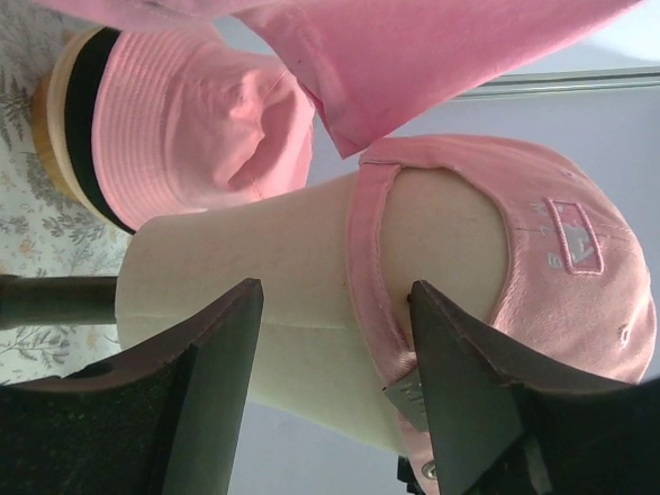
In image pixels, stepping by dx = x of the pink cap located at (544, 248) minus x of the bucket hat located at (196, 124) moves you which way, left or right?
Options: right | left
right
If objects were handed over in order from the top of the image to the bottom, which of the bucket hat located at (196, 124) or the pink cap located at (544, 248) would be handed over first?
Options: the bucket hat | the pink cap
the bucket hat
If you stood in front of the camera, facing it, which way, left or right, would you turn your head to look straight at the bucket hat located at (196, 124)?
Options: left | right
right
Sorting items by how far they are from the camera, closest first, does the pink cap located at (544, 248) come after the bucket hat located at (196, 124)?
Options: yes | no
no
